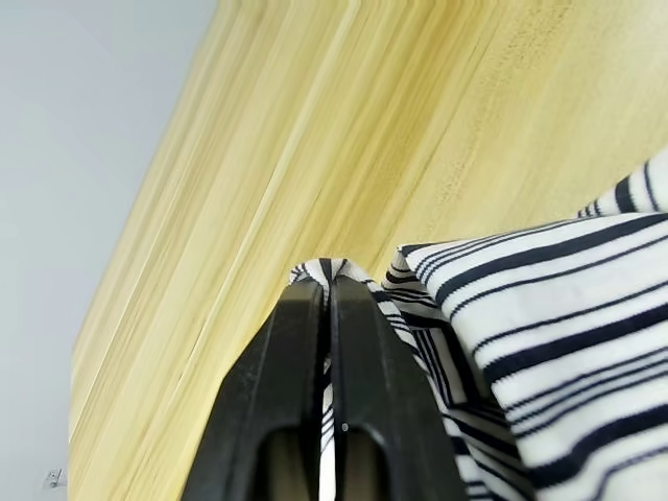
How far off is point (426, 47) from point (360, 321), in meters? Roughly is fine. 0.21 m
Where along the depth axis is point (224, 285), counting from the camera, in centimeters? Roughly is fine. 30 cm
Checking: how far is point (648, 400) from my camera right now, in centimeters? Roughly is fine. 6 cm
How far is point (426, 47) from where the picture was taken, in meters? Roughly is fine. 0.20 m
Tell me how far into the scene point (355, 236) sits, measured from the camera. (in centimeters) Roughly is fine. 20 cm
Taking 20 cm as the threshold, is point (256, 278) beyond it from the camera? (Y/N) Y
